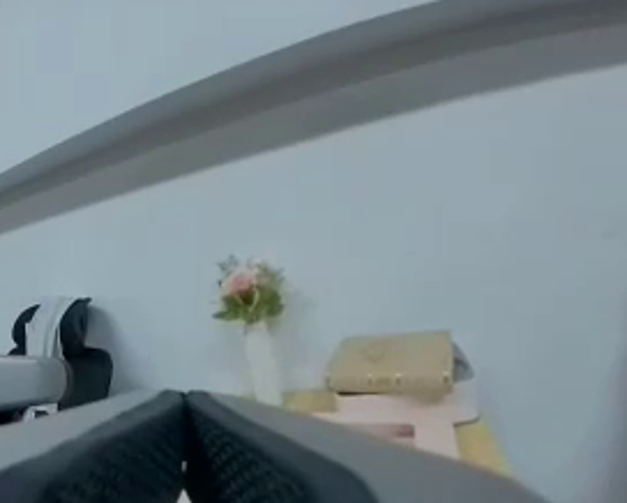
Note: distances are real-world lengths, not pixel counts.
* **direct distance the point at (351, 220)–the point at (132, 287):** 63.0 cm
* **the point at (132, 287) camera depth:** 90.5 cm
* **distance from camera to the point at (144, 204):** 87.6 cm
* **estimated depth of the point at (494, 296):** 81.1 cm
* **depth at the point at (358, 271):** 83.7 cm
